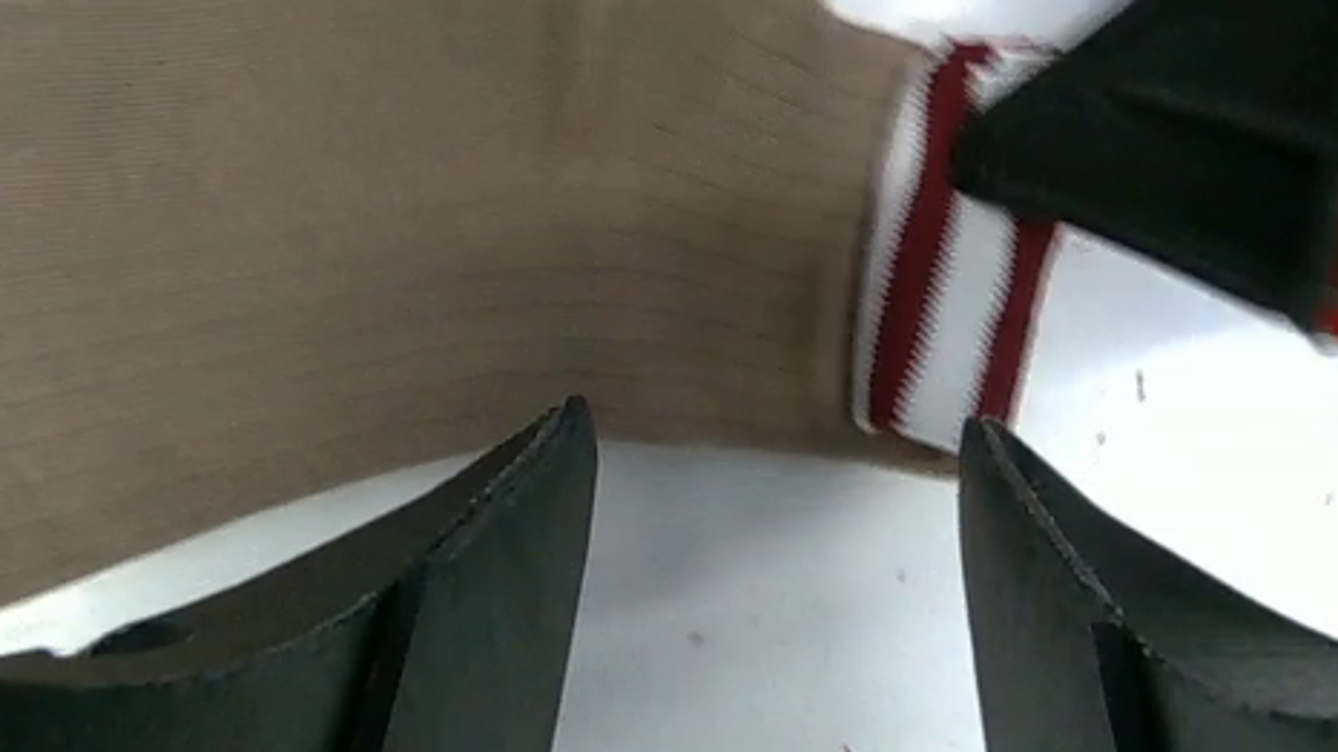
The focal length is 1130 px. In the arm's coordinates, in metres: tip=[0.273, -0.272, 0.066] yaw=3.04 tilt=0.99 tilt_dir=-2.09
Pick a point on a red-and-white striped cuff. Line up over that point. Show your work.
Red-and-white striped cuff: at (954, 271)
Going straight down, the gripper lands at: (617, 402)
Offset right in the picture ≈ 0.057 m
Offset up in the picture ≈ 0.024 m
Picture right, in the arm's axes = (cos(yaw), sin(yaw)) = (cos(3.04), sin(3.04)) = (-0.995, 0.101)
Picture up, in the arm's axes = (-sin(yaw), cos(yaw)) = (-0.101, -0.995)
Move = offset right × picture right + offset up × picture up = 0.057 × (-0.995, 0.101) + 0.024 × (-0.101, -0.995) = (-0.059, -0.018) m
Target = tip + move = (0.273, -0.272) + (-0.059, -0.018) = (0.214, -0.290) m
Distance to move = √((-0.059)² + (-0.018)²) = 0.062 m
Already lined up (within 0.02 m)? 0.062 ≥ 0.02, so no
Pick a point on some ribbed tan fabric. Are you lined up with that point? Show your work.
Ribbed tan fabric: at (265, 233)
Going straight down, the gripper lands at: (617, 402)
Offset right in the picture ≈ -0.056 m
Offset up in the picture ≈ 0.027 m
Picture right, in the arm's axes = (cos(yaw), sin(yaw)) = (cos(3.04), sin(3.04)) = (-0.995, 0.101)
Picture up, in the arm's axes = (-sin(yaw), cos(yaw)) = (-0.101, -0.995)
Move = offset right × picture right + offset up × picture up = -0.056 × (-0.995, 0.101) + 0.027 × (-0.101, -0.995) = (0.053, -0.033) m
Target = tip + move = (0.273, -0.272) + (0.053, -0.033) = (0.326, -0.305) m
Distance to move = √(0.053² + (-0.033)²) = 0.062 m
Lined up (within 0.02 m)? 0.062 ≥ 0.02, so no
